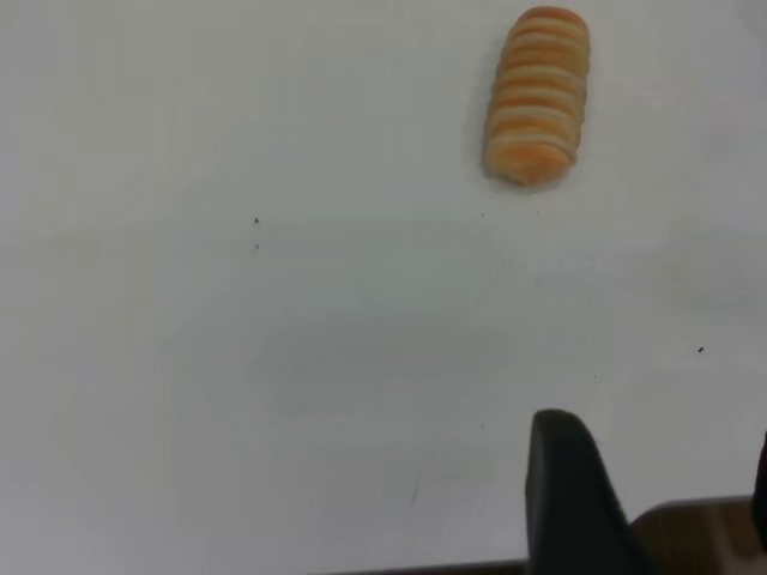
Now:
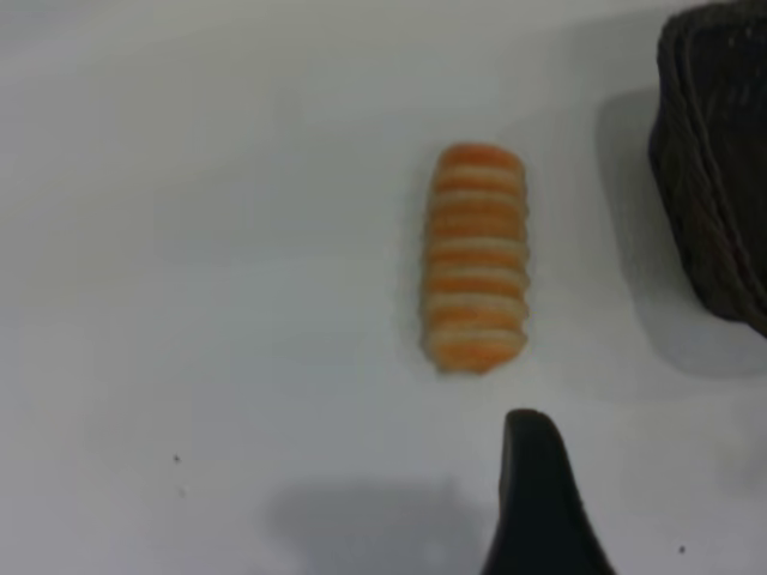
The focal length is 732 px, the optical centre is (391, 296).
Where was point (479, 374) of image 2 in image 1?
[531, 189]
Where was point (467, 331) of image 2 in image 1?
[526, 135]
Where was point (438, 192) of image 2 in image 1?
[511, 41]
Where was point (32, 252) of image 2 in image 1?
[160, 60]
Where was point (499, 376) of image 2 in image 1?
[548, 196]
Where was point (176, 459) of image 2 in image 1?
[256, 221]
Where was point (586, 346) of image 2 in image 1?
[631, 183]
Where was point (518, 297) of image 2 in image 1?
[574, 119]
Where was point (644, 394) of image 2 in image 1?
[681, 225]
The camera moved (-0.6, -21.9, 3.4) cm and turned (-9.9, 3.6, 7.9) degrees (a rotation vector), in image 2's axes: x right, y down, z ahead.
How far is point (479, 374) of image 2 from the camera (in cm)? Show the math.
Same point in image 1: (531, 189)
Lens distortion: small
Without the rotation = (531, 189) rotated by (9.9, -3.6, -7.9) degrees = (463, 41)
Disparity in y = 41 - 374 = -333 px
Pixels from centre = 41 - 296 = -255 px
Depth = (focal length * move down - pixels from centre * move ahead) / disparity = (732 * (-21.9) - (-255) * 3.4) / (-333) = (-16030.8 - (-867)) / (-333) = -15163.8 / (-333) = 45.5 cm
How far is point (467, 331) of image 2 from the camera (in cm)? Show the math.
Same point in image 1: (526, 135)
Lens distortion: small
Without the rotation = (526, 135) rotated by (9.9, -3.6, -7.9) degrees = (452, -17)
Disparity in y = -17 - 331 = -348 px
Pixels from centre = -17 - 296 = -313 px
Depth = (focal length * move down - pixels from centre * move ahead) / disparity = (732 * (-21.9) - (-313) * 3.4) / (-348) = (-16030.8 - (-1064.2)) / (-348) = -14966.6 / (-348) = 43.0 cm
